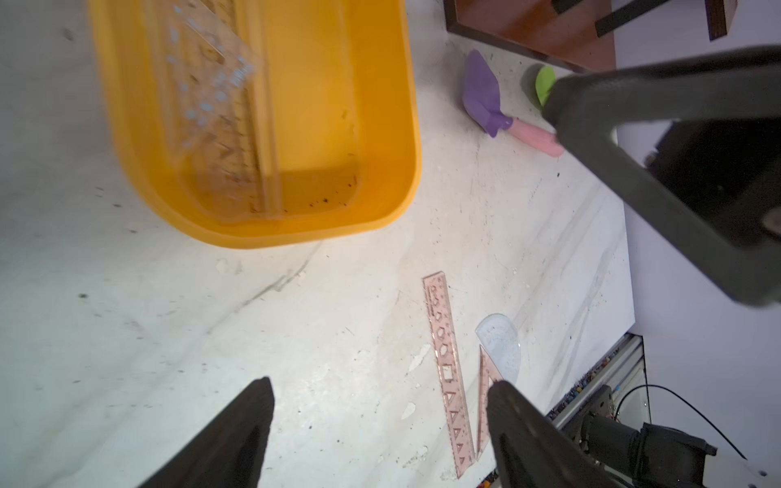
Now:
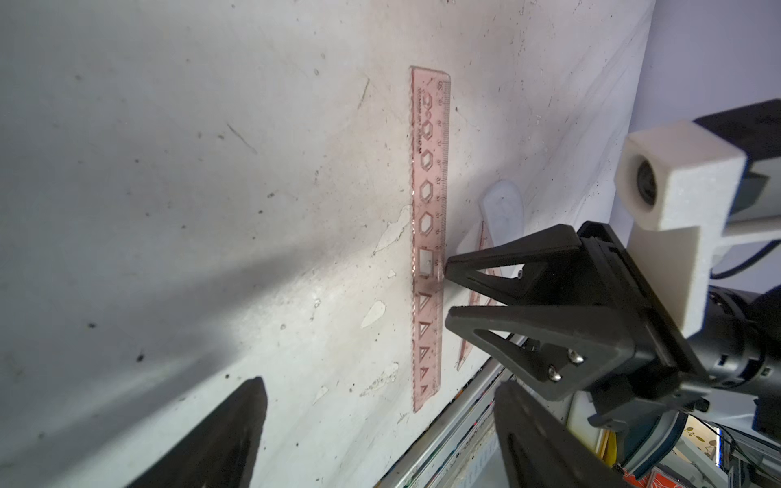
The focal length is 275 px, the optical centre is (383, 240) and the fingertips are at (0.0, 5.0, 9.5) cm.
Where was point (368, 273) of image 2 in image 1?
[404, 385]
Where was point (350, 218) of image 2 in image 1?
[393, 356]
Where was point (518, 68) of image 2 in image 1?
[490, 250]
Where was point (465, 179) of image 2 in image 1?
[461, 322]
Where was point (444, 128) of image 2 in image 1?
[446, 298]
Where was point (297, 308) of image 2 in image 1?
[368, 405]
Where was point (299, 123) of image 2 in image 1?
[370, 318]
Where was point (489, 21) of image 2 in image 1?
[463, 238]
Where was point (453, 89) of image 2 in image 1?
[446, 277]
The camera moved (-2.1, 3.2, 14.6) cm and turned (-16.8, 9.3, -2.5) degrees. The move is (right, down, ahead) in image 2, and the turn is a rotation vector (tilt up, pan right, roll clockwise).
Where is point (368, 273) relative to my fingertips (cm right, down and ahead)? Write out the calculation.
In image 1: (404, 385)
Lens distortion: small, but non-square pixels can throw off triangulation
Estimated depth ~ 14.5 cm
Right of the camera = (x - centre x) * depth / focal length = (368 - 383) * 14.5 / 275 = -0.8 cm
Down from the camera = (y - centre y) * depth / focal length = (273 - 240) * 14.5 / 275 = 1.7 cm
Offset = (right, down, depth) - fingertips = (-0.8, 1.7, 14.5) - (0.0, 5.0, 9.5) = (-0.8, -3.3, 5.0) cm
Would closing now pinch that exact spot? no
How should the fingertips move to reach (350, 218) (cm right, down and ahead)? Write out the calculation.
In image 1: (393, 356)
Lens distortion: small, but non-square pixels can throw off triangulation
Estimated depth ~ 12.9 cm
Right of the camera = (x - centre x) * depth / focal length = (350 - 383) * 12.9 / 275 = -1.5 cm
Down from the camera = (y - centre y) * depth / focal length = (218 - 240) * 12.9 / 275 = -1.0 cm
Offset = (right, down, depth) - fingertips = (-1.5, -1.0, 12.9) - (0.0, 5.0, 9.5) = (-1.5, -6.0, 3.4) cm
Would closing now pinch that exact spot? no
